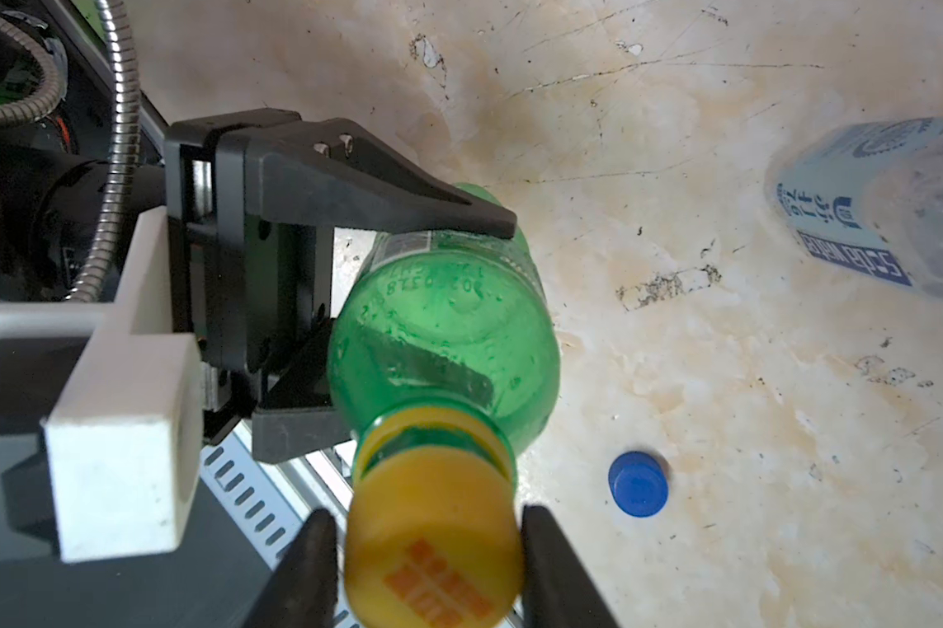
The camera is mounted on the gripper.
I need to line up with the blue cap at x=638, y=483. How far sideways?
Right: 4.7 inches.
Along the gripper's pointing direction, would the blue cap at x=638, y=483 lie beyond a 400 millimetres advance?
Nope.
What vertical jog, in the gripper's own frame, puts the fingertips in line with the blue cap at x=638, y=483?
Down: 7.0 inches.
